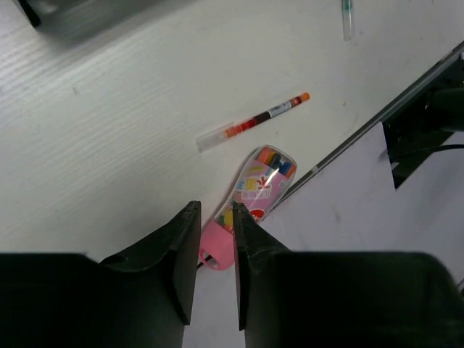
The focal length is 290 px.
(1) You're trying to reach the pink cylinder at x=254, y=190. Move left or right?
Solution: right
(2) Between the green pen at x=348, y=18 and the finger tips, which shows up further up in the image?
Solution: the green pen at x=348, y=18
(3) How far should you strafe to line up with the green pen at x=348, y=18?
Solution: right 15 cm
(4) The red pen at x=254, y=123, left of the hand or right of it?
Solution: right
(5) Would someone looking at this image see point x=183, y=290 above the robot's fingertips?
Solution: no
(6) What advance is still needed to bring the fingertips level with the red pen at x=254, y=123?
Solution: 15 cm
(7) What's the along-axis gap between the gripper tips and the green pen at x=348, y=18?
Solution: 27 cm
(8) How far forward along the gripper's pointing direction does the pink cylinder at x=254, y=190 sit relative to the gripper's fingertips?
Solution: 8 cm
